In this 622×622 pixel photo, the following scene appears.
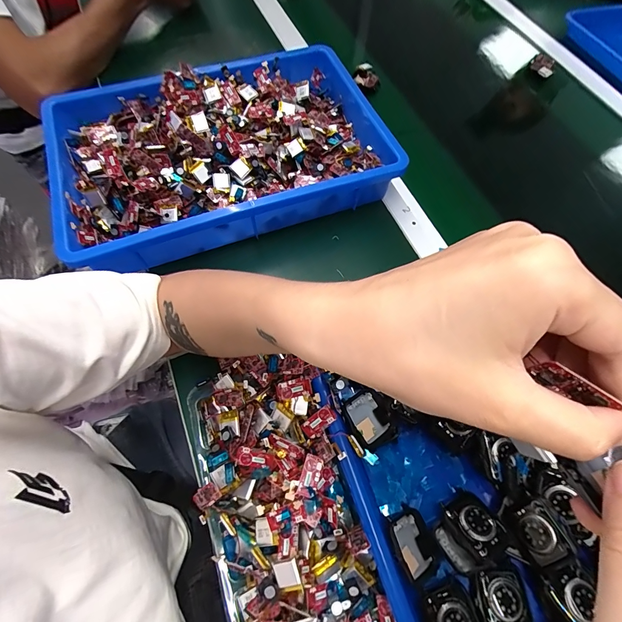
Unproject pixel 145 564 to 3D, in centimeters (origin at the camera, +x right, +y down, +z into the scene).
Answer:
(-11.7, 17.9, 24.2)

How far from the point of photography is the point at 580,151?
4.407ft

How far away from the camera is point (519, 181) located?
4.999 feet

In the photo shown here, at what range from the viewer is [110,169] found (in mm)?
383

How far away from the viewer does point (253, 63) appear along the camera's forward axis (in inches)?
18.32

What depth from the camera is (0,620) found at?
6.48 inches

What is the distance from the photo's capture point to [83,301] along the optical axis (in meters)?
0.230

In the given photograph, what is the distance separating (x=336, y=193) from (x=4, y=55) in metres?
0.513

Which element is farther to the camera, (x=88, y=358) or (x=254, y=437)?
(x=254, y=437)

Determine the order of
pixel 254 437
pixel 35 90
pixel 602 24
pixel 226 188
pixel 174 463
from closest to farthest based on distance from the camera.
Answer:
pixel 254 437, pixel 226 188, pixel 174 463, pixel 35 90, pixel 602 24

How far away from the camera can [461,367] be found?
11.1cm

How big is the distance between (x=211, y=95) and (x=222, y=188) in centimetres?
12.1

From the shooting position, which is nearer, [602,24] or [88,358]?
[88,358]

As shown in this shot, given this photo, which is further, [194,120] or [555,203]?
[555,203]

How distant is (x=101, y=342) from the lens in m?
0.226

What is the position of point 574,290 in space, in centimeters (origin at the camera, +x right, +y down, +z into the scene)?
(7.6, -0.6, 9.9)

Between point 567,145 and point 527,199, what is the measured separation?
0.276 meters

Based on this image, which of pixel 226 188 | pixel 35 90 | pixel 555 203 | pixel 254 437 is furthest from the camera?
pixel 555 203

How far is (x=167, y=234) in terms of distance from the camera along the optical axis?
1.090ft

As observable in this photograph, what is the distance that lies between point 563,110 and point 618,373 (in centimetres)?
166.6

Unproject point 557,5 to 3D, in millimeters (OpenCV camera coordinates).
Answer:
(572, -709, 792)

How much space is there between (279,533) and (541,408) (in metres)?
0.217

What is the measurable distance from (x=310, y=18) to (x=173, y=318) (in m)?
0.891
